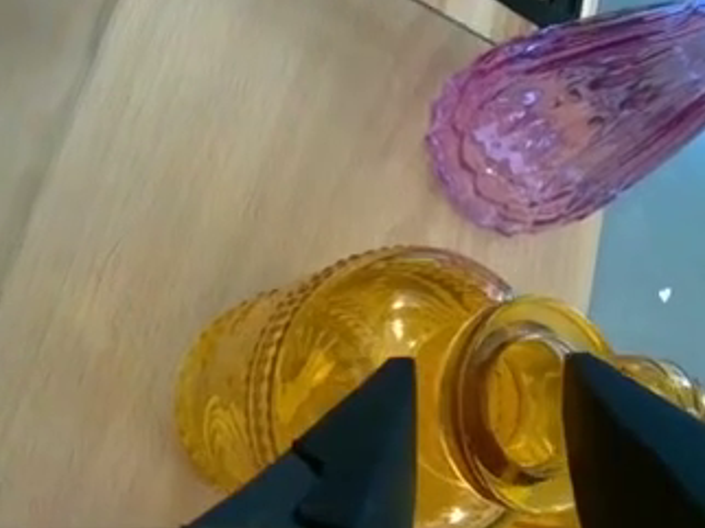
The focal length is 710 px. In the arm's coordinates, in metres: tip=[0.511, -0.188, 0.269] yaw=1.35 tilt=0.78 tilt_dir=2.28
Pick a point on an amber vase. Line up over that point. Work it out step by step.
Amber vase: at (414, 303)
Where the gripper would land: (472, 387)
Offset right in the image: about 0.006 m, after correcting for the viewing angle (in raw pixels, the point is left of the landing spot)
Offset up in the image: about 0.019 m
Image right, in the arm's axes = (cos(yaw), sin(yaw)) = (cos(1.35), sin(1.35)) = (0.219, 0.976)
Image up, in the arm's axes = (-sin(yaw), cos(yaw)) = (-0.976, 0.219)
Move = offset right * image right + offset up * image up = 0.006 * (0.219, 0.976) + 0.019 * (-0.976, 0.219) = (-0.017, 0.010) m
Target = tip + move = (0.511, -0.188) + (-0.017, 0.010) = (0.494, -0.178) m
Distance to move = sqrt((-0.017)^2 + 0.010^2) = 0.01972 m
Lined up to begin with (within 0.02 m)? 0.01972 < 0.02, so yes
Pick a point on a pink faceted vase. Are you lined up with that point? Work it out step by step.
Pink faceted vase: at (583, 99)
Where the gripper would land: (472, 387)
Offset right in the image: about 0.075 m
Offset up in the image: about 0.091 m
Image right, in the arm's axes = (cos(yaw), sin(yaw)) = (cos(1.35), sin(1.35)) = (0.219, 0.976)
Image up, in the arm's axes = (-sin(yaw), cos(yaw)) = (-0.976, 0.219)
Move = offset right * image right + offset up * image up = 0.075 * (0.219, 0.976) + 0.091 * (-0.976, 0.219) = (-0.072, 0.093) m
Target = tip + move = (0.511, -0.188) + (-0.072, 0.093) = (0.439, -0.095) m
Distance to move = sqrt((-0.072)^2 + 0.093^2) = 0.118 m
Lined up (within 0.02 m)? 0.118 >= 0.02, so no
